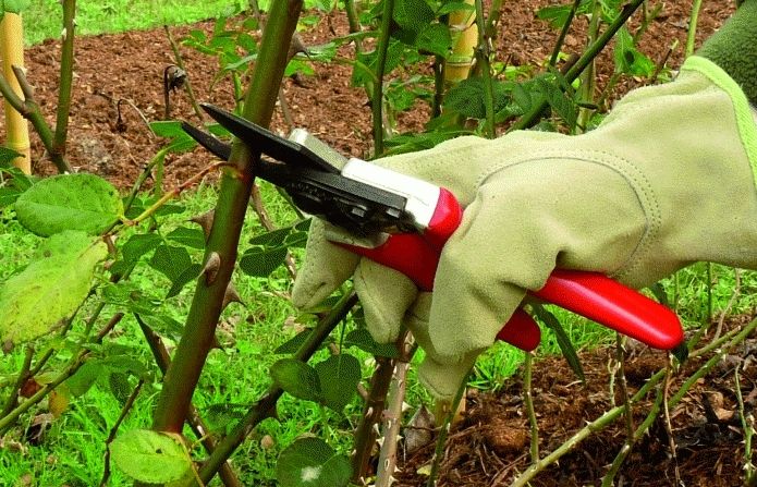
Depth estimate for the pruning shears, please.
599 mm.

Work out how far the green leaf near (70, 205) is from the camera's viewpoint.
571 mm.

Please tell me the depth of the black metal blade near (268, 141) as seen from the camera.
580 mm.

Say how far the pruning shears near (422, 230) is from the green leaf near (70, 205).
136 mm.

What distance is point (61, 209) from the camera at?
571 mm.

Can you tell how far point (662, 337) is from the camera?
596 mm.

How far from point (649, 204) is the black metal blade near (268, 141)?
161 mm.

